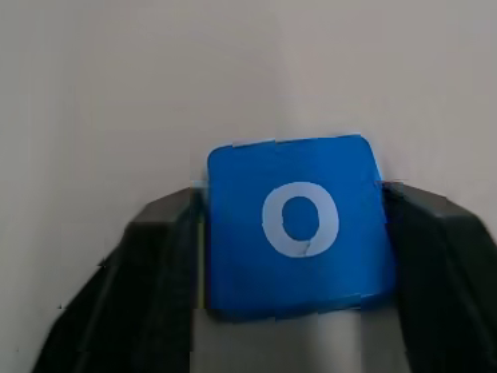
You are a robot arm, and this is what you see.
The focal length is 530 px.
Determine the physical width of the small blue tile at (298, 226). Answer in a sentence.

Edge to edge, the small blue tile at (298, 226) spans 3.2 cm.

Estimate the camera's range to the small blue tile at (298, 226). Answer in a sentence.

The small blue tile at (298, 226) appears at a camera distance of 9.4 cm.

